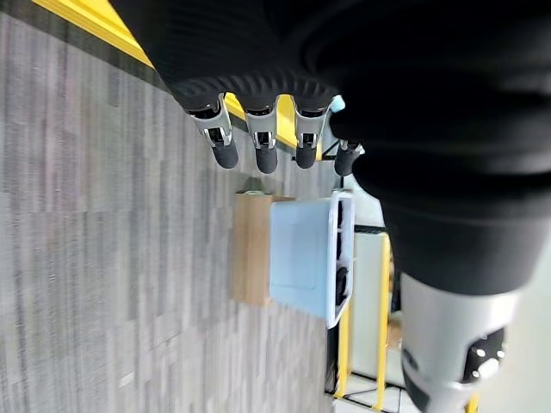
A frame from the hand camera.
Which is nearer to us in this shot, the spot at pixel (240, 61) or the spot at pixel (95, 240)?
spot at pixel (240, 61)

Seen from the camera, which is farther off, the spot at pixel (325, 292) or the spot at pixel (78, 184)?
spot at pixel (325, 292)

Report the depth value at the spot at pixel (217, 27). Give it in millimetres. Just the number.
62

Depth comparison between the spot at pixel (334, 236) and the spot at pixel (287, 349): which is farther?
spot at pixel (287, 349)

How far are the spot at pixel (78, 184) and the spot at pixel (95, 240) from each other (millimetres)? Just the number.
128

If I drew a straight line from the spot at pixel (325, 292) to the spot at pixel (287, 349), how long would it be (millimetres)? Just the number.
860

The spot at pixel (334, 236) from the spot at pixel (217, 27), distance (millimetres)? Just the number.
837

